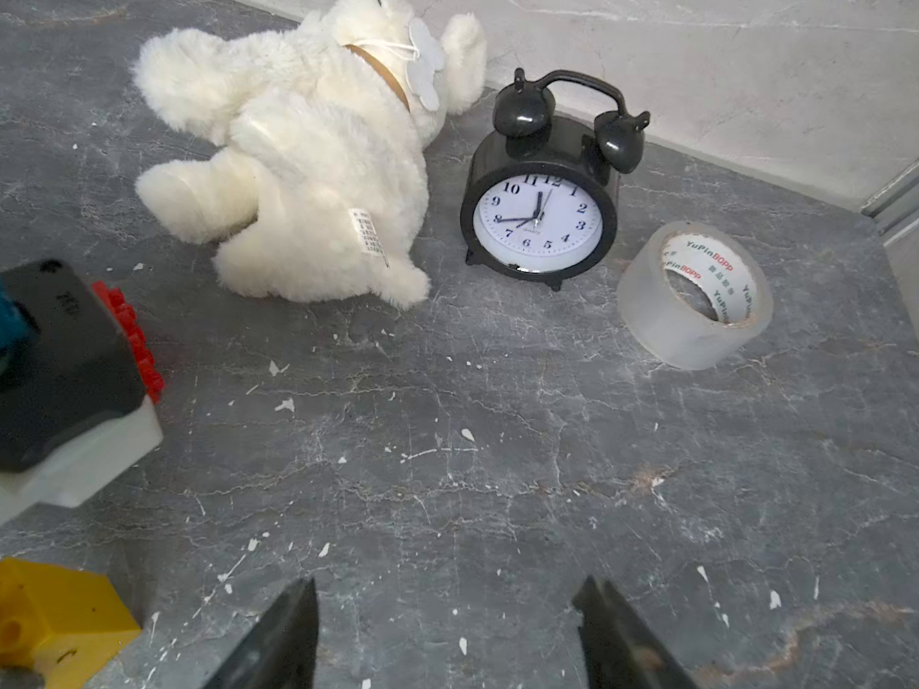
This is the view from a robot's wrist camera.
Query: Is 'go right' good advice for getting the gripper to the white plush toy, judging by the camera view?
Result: no
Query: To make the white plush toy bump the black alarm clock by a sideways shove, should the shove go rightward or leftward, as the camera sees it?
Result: rightward
